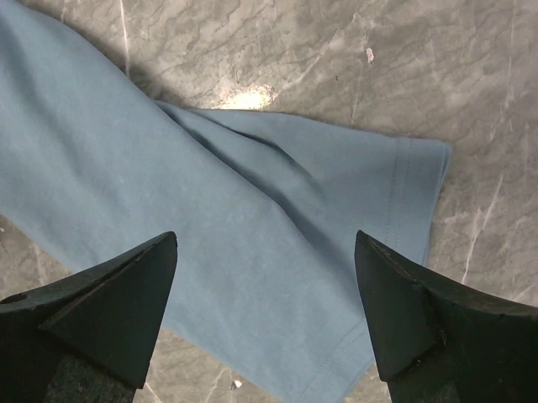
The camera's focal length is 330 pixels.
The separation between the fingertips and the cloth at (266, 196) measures 7cm.
